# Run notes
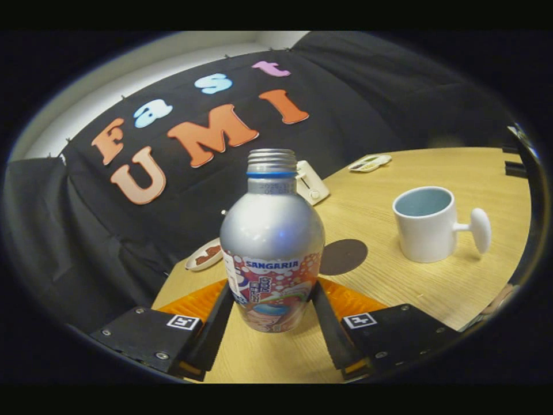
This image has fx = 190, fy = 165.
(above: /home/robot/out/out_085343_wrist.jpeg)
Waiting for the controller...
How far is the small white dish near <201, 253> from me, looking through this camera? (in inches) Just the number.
26

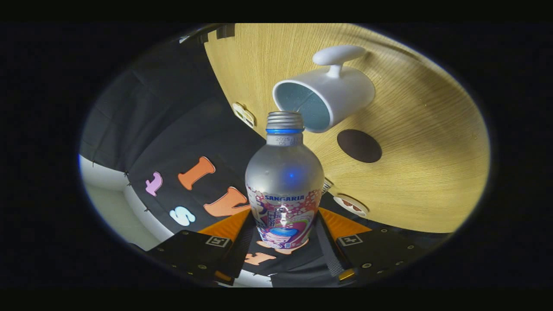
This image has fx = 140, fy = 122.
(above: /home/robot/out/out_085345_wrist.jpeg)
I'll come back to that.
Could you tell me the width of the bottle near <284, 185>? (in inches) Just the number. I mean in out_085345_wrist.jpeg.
2

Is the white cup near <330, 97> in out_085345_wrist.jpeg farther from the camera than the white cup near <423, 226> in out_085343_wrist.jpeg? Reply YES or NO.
NO

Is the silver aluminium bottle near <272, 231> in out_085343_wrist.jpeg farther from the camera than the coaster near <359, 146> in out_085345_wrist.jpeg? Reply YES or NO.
NO

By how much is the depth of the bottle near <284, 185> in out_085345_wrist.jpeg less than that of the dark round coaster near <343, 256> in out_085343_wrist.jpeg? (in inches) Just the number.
6

